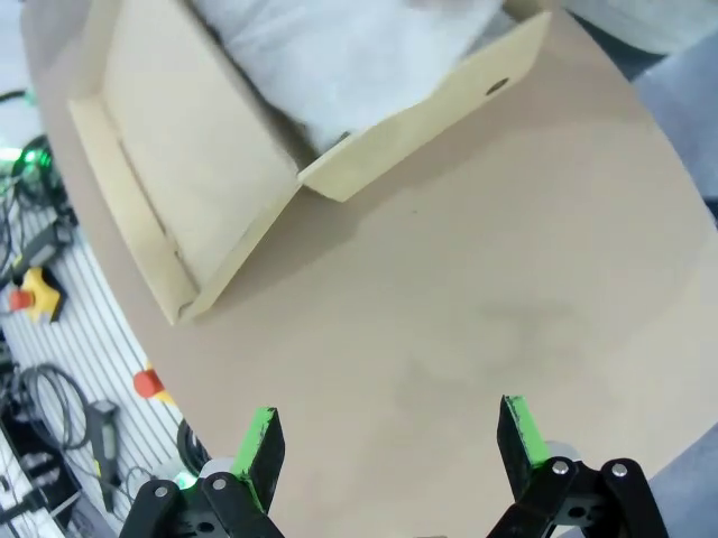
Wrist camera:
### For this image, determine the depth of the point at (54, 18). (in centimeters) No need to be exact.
approximately 49 cm

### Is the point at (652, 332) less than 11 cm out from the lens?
no

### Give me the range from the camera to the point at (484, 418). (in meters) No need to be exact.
approximately 0.30 m

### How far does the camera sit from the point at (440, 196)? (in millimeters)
approximately 297 mm

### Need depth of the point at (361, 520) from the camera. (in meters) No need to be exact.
approximately 0.33 m

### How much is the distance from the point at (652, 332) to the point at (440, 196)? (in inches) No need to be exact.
approximately 8 in

